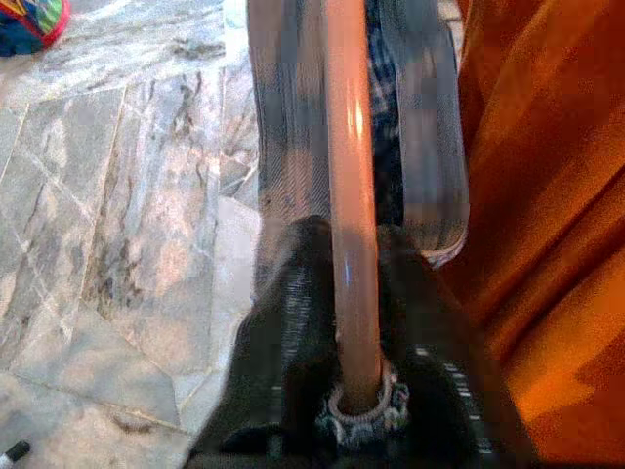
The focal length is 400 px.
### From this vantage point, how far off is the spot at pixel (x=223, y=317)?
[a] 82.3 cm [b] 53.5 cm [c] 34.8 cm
a

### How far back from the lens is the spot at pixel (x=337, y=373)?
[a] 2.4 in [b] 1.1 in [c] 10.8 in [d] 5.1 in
a

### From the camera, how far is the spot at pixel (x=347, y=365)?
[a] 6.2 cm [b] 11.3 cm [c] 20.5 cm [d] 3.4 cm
a

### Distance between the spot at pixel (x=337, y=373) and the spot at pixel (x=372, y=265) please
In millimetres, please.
18 mm

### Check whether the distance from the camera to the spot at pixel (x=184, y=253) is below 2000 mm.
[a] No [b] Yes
b

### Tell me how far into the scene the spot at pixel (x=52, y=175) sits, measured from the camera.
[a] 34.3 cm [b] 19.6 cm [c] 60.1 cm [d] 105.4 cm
d

